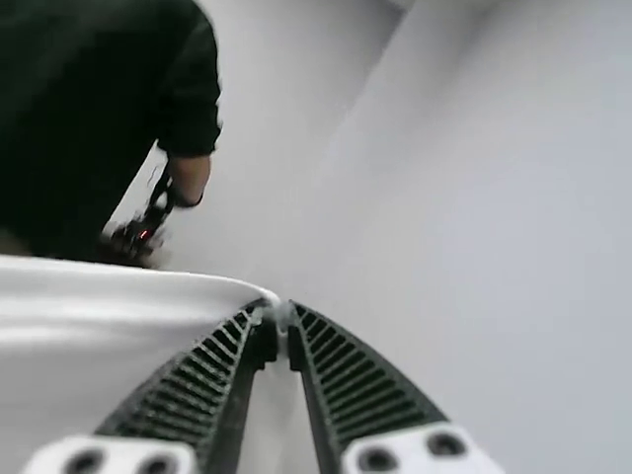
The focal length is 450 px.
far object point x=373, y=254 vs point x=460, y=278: Point x=373, y=254.
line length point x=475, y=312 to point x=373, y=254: 0.482 m.
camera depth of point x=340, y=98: 2.180 m.
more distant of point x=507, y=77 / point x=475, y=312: Point x=507, y=77.
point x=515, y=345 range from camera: 0.751 m.
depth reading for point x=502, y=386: 0.727 m.
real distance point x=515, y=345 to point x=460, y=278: 0.229 m.
